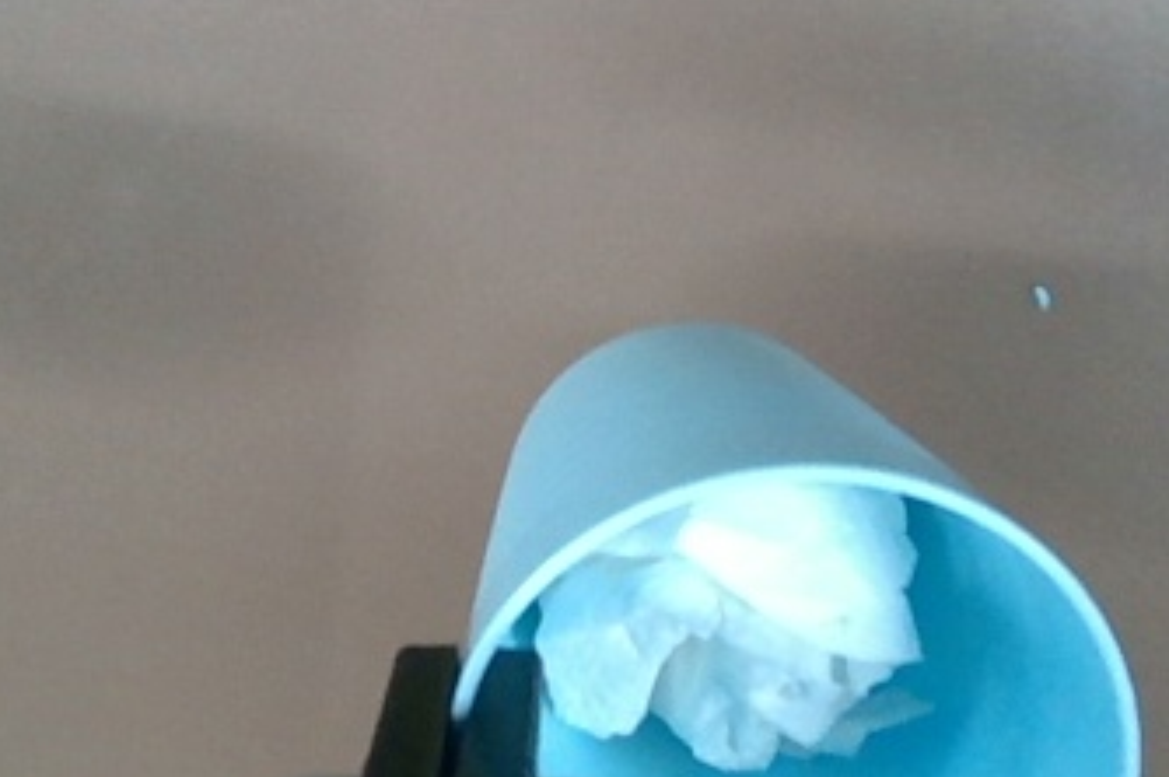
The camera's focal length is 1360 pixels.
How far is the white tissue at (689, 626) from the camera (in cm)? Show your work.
Physical size ≈ 4.9 cm
Opposite edges: (540, 626), (915, 626)
Size in pixels = 915 − 540 = 375 px
Depth = focal length × physical size / size in pixels = 1360 × 4.9 / 375 = 17.8 cm
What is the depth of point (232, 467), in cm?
39.6
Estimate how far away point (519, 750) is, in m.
0.137
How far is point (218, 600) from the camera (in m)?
0.407
